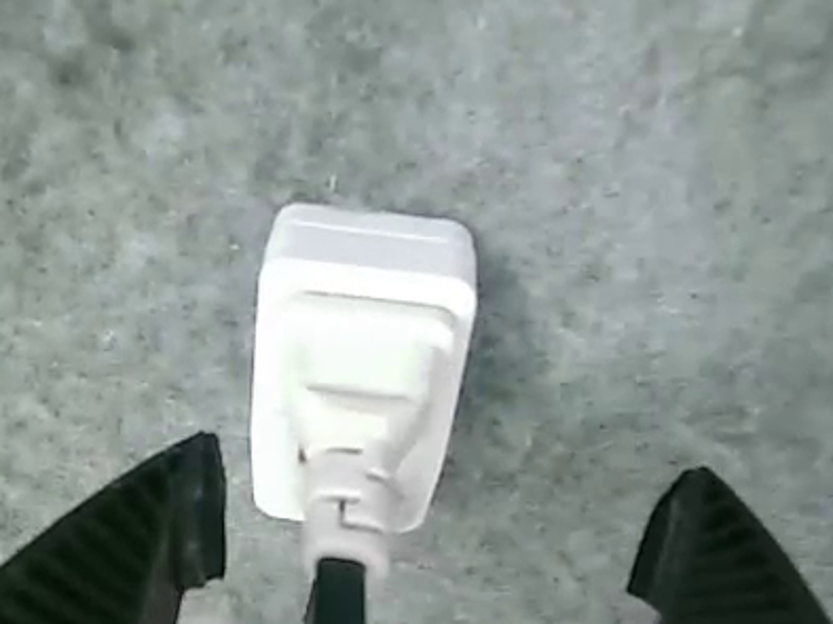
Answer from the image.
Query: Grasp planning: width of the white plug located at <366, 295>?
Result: 2.9cm
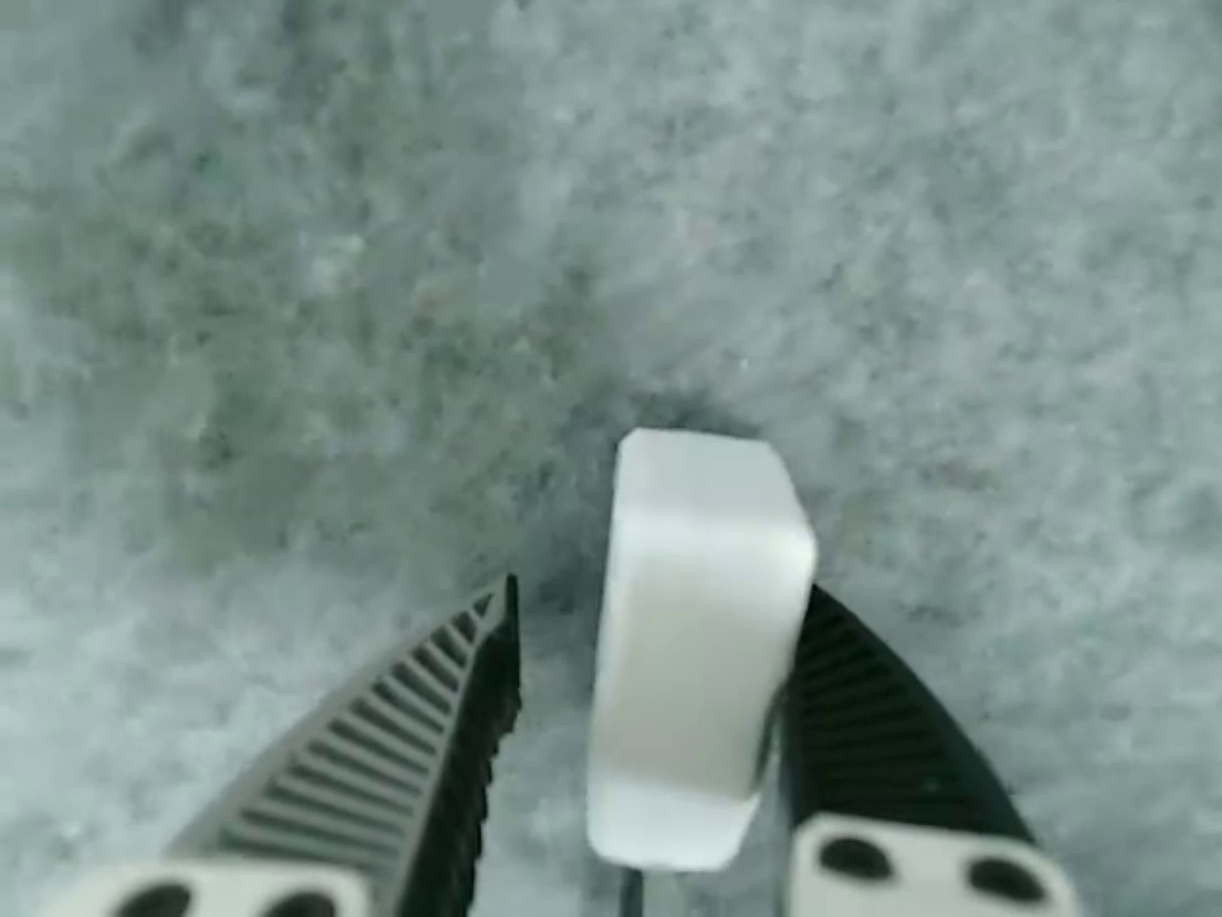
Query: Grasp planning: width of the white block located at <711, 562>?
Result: 2.2cm
